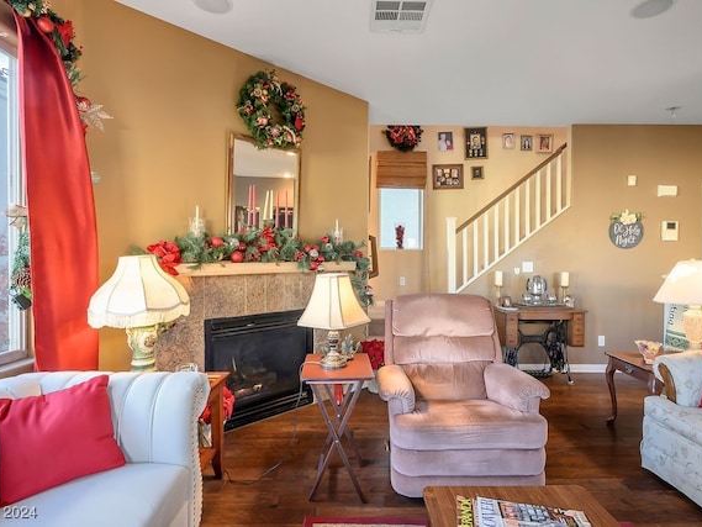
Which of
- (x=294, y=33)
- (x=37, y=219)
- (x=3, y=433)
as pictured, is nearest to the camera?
(x=3, y=433)

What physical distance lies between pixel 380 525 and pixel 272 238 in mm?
1992

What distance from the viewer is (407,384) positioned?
2.11m

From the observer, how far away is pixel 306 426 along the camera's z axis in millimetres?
2969

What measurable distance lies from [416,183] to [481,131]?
115 centimetres

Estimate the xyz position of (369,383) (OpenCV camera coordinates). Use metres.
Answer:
(0.17, 1.11, 3.69)

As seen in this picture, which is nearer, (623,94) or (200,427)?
(200,427)

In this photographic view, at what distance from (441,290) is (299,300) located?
2.96 metres

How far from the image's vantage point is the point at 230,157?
2.95 meters

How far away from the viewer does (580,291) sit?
4.37m

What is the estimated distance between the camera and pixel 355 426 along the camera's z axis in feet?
9.65

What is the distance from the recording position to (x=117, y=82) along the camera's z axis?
243 centimetres

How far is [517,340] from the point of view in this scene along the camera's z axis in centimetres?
401

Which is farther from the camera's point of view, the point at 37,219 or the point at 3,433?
the point at 37,219

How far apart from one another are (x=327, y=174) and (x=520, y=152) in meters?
3.26

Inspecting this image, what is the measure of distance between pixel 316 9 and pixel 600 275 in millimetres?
3932

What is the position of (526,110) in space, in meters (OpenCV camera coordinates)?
(1.81, -1.58, 4.05)

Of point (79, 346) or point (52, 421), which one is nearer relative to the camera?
point (52, 421)

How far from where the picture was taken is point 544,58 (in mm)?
2985

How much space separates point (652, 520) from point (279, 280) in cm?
264

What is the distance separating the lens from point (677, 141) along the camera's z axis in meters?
4.30

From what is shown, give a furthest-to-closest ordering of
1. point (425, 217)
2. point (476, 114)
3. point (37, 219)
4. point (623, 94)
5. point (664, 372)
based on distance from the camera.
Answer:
point (425, 217) → point (476, 114) → point (623, 94) → point (664, 372) → point (37, 219)

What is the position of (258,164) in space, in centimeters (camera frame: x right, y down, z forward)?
(-72, -77, 312)
